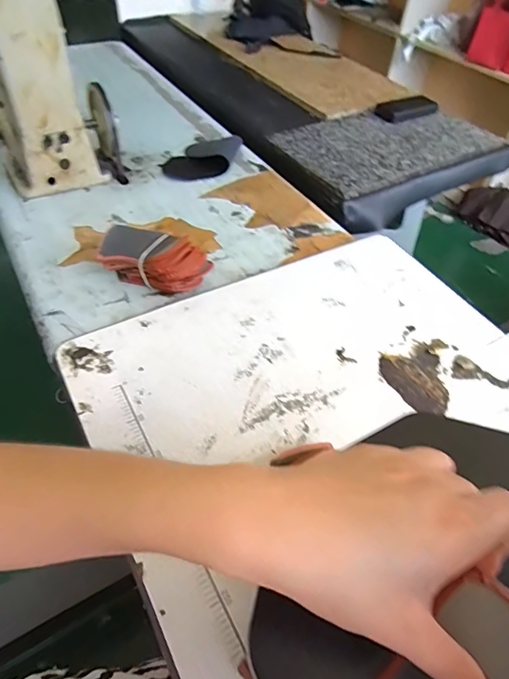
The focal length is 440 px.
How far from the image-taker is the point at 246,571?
17.6cm

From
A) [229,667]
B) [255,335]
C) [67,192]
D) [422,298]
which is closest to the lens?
[229,667]

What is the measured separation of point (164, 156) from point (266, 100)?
46.5cm

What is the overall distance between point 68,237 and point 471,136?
0.931m

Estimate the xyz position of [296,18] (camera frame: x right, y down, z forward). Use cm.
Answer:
(14.6, -110.8, 151.8)

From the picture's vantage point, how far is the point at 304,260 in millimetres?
675

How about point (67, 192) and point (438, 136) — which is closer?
point (67, 192)

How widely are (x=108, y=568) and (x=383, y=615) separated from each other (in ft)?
2.578

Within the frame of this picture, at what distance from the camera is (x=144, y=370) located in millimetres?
521

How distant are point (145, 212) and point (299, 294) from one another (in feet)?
1.115

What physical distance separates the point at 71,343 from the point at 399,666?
46.5cm

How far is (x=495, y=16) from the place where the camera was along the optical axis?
2055mm

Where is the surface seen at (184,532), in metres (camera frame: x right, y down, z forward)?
(-0.028, 0.078, 0.178)

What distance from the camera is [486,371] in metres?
0.558

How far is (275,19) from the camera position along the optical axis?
1495 mm

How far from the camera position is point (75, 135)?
76.2 cm

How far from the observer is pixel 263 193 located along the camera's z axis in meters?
0.855

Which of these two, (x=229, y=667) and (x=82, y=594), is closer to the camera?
(x=229, y=667)

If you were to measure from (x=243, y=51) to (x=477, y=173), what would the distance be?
838 mm

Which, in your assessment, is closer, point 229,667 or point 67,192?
point 229,667

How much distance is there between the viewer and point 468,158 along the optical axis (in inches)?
39.02

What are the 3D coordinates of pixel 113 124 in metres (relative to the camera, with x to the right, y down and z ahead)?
(-0.260, -0.396, 0.810)

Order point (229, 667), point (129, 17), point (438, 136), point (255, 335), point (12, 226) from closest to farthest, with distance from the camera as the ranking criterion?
point (229, 667) → point (255, 335) → point (12, 226) → point (438, 136) → point (129, 17)
